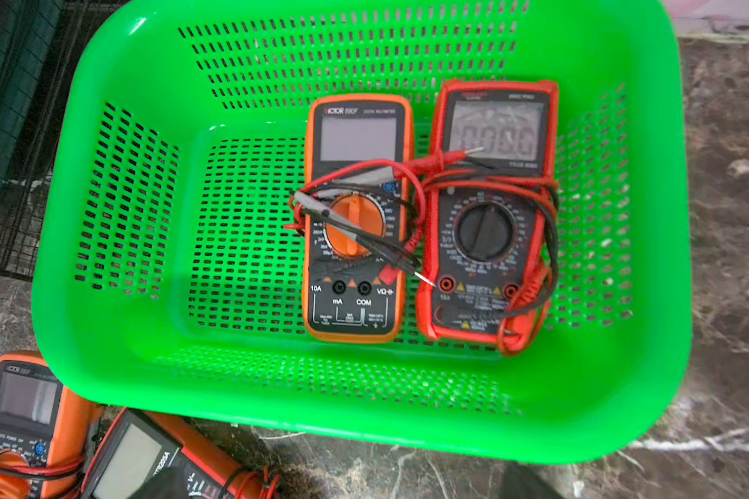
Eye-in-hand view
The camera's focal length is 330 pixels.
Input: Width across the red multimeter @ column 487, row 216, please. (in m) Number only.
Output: 0.077
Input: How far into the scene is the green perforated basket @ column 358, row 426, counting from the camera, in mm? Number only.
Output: 175
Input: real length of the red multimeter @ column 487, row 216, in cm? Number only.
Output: 16.6
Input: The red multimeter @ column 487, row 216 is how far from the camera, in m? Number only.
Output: 0.214
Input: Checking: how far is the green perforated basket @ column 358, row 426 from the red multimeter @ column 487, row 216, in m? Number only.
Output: 0.146
